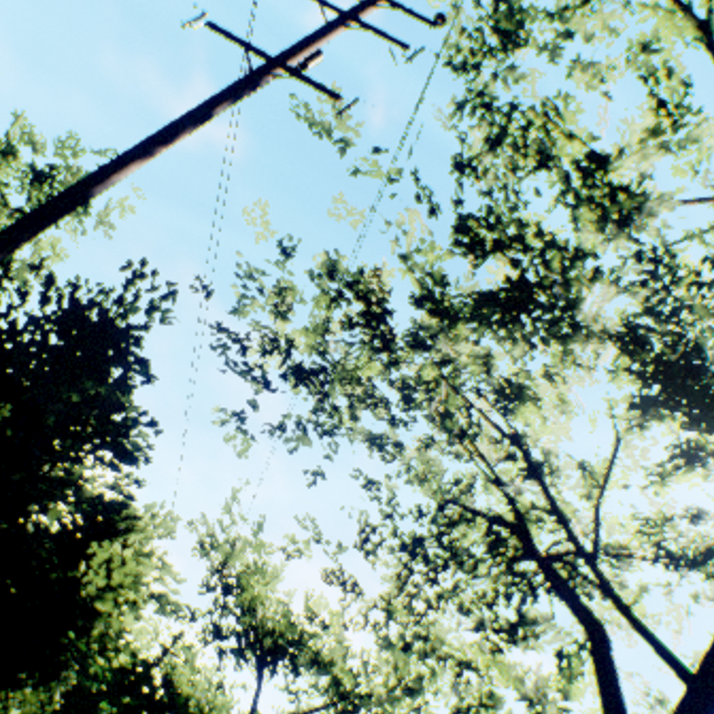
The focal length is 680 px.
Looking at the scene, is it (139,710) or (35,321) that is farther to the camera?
(35,321)

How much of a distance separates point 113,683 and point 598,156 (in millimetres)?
8329

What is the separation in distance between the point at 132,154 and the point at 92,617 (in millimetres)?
9038

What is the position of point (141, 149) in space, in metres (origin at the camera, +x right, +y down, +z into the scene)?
(-2.27, -2.13, 6.88)

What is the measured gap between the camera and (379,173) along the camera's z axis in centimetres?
987

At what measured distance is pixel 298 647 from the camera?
42.5m

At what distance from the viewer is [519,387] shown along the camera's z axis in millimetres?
9934

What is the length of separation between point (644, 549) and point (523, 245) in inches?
233

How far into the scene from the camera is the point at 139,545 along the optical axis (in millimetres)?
14548

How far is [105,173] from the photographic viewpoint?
21.5 feet

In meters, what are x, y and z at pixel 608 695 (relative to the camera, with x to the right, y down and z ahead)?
(3.16, 4.41, 9.19)

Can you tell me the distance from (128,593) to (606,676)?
869 centimetres

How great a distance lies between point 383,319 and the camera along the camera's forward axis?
1155 cm

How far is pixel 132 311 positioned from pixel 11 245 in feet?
7.06

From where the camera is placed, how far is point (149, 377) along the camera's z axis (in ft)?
26.8

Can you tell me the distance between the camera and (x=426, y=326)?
36.6 feet

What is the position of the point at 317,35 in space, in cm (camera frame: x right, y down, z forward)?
(-59, -415, 905)

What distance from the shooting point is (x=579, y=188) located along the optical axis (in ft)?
33.4

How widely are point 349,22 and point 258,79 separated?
2104 mm
